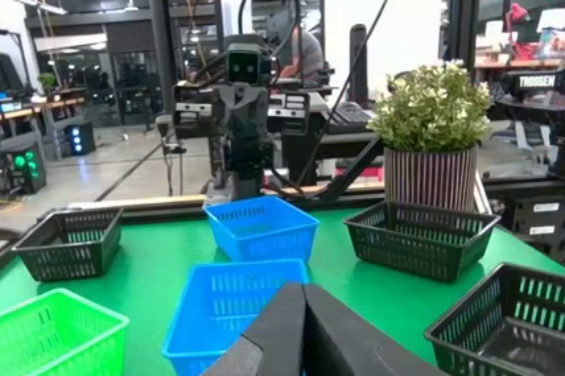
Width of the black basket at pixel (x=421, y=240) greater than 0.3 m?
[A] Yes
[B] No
[B] No

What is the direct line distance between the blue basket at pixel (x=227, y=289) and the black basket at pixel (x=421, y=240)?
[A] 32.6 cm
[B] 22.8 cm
[B] 22.8 cm

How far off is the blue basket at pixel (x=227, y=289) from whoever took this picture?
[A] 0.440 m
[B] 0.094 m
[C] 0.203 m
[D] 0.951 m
[A] 0.440 m

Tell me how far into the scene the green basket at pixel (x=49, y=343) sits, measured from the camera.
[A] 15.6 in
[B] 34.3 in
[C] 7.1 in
[A] 15.6 in

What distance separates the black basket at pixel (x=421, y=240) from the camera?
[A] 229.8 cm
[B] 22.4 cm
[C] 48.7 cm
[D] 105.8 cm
[C] 48.7 cm

